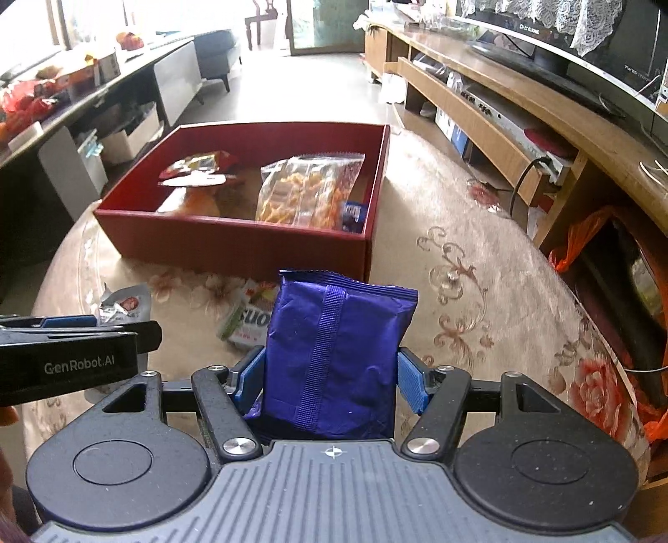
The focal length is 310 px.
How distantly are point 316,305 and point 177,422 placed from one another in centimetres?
14.6

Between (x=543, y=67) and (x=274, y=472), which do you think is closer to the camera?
(x=274, y=472)

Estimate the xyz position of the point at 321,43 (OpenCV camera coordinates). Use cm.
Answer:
(-9.7, -200.2, 205.6)

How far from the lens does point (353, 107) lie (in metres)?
1.188

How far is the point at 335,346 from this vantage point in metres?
0.130

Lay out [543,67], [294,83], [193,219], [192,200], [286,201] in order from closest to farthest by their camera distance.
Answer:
[193,219] < [286,201] < [192,200] < [543,67] < [294,83]

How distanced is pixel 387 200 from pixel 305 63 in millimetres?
2097

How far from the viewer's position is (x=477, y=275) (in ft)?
0.863

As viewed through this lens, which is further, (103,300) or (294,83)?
(294,83)

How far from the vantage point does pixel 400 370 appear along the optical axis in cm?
12.2

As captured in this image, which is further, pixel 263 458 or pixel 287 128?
pixel 287 128

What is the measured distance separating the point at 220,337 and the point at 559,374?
0.912ft

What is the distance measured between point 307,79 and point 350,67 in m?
0.390

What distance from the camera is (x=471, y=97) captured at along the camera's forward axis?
1.582ft

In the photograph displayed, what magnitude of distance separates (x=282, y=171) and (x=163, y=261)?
0.148 meters

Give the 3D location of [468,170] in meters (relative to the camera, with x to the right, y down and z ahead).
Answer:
(0.309, -0.256, 0.634)

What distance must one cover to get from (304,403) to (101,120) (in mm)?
1012

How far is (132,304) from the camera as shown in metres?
0.167

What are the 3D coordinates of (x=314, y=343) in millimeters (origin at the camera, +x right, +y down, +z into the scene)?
(-8, 26, 131)

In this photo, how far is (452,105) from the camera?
0.510 meters

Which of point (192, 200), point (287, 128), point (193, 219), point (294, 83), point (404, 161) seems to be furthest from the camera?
point (294, 83)

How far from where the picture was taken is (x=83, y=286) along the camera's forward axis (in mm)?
271

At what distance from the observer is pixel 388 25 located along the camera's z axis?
2.921 feet
